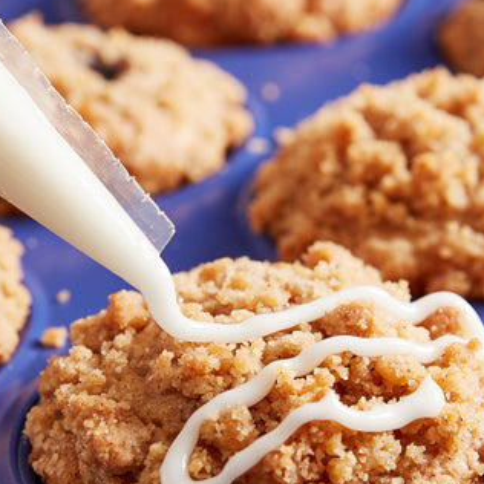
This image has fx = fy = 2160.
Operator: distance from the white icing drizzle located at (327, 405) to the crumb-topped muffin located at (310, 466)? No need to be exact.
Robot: 1 cm
